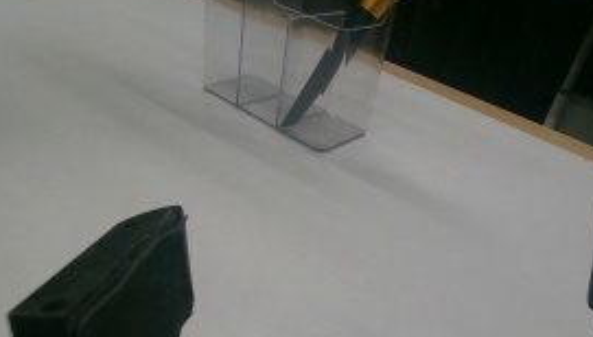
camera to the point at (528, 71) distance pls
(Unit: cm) Roughly 157.4 cm from the viewpoint.
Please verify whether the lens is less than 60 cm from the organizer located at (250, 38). Yes.
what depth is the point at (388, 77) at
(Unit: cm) I'd estimate 49.5 cm.
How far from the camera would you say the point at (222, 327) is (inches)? It's 7.6 in away.
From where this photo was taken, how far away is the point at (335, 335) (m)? Roughly 0.197 m from the viewpoint.
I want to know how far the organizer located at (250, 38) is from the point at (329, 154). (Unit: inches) It's about 3.8 in.
